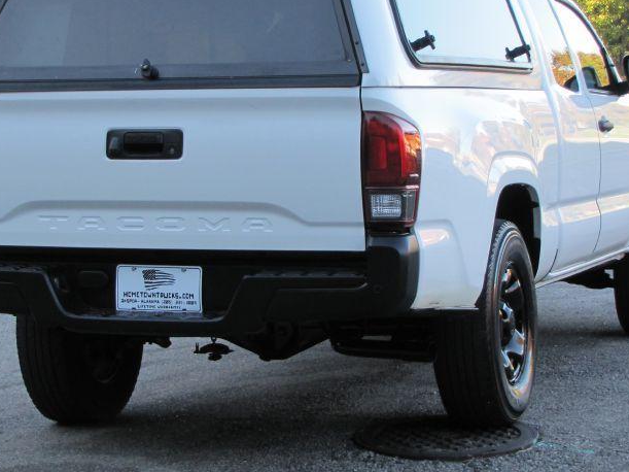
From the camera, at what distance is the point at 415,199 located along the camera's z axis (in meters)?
5.10

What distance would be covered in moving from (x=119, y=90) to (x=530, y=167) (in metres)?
1.92

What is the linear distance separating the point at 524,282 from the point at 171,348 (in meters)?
2.64

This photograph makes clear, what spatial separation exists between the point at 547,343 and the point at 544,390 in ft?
4.27

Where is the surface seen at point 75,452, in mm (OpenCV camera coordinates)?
(-973, 883, 5843)

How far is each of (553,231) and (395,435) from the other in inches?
51.4

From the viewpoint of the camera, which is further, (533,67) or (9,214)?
(533,67)

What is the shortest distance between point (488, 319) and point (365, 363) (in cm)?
210

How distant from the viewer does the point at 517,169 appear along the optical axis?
6.05m

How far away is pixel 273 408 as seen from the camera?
21.7ft

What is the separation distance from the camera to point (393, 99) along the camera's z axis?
5071 millimetres

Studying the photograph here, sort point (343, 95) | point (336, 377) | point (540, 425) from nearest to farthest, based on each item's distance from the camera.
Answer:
point (343, 95) < point (540, 425) < point (336, 377)

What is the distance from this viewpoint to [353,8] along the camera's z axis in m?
5.21

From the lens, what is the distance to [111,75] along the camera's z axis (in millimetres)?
5361

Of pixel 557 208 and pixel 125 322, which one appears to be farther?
pixel 557 208

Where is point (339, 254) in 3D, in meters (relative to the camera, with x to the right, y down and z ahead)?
(0.09, 0.06, 5.19)

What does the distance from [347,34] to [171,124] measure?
72 cm

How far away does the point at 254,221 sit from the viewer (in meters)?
5.22

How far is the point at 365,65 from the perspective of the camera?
16.7ft

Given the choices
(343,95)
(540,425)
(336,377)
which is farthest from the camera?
(336,377)

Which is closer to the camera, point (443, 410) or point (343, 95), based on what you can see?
point (343, 95)

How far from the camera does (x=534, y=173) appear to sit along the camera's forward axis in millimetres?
6307

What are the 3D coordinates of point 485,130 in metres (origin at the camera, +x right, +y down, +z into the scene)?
(0.68, -0.42, 5.73)
